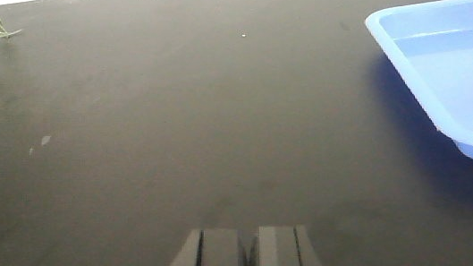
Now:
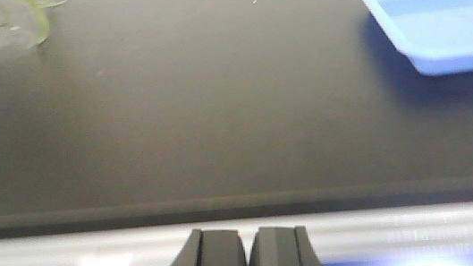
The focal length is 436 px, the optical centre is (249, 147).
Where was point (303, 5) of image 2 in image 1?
[302, 42]
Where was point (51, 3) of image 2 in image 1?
[2, 33]
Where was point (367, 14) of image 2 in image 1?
[382, 58]
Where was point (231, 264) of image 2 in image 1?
on the gripper
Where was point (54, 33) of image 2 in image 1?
[2, 76]
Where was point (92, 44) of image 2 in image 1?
[44, 92]
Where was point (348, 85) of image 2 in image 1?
[368, 171]
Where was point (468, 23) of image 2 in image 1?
out of view
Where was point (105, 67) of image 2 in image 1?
[54, 130]
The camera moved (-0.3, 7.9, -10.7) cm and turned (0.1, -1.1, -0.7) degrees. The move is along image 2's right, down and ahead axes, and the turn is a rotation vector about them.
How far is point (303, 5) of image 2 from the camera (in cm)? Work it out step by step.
In image 1: (302, 42)
Lens distortion: small
With the camera's turn undone = (302, 42) rotated by (-0.1, 1.1, 0.7) degrees = (312, 43)
Disparity in y = 43 - 5 = 38 px
Pixels from centre = 43 - 147 = -104 px
Depth = (focal length * move down - pixels from centre * move ahead) / disparity = (436 * 7.9 - (-104) * (-10.7)) / 38 = (3444.4 - 1112.8) / 38 = 2331.6 / 38 = 61.4 cm
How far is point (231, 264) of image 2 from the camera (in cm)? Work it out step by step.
In image 1: it moves with the camera, so can't triangulate
Estimated depth ~ 9.9 cm
